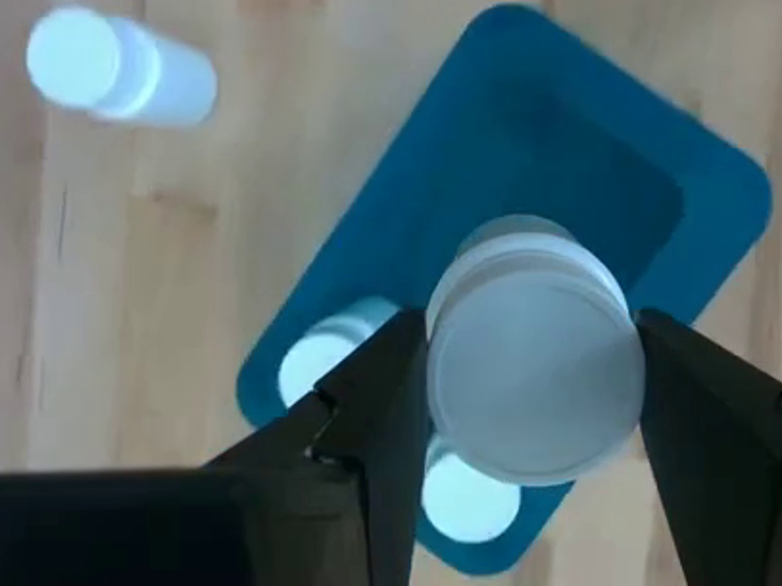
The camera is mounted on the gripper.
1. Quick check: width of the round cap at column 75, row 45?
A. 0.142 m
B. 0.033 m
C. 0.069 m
B
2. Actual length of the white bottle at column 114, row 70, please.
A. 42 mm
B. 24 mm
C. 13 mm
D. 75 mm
D
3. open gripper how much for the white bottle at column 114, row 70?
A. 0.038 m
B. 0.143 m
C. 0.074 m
A
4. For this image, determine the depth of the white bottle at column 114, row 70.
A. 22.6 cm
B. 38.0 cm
A
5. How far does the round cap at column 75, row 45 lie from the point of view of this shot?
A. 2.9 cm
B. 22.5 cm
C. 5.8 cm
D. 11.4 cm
B
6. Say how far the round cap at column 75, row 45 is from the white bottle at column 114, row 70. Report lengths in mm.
16 mm.
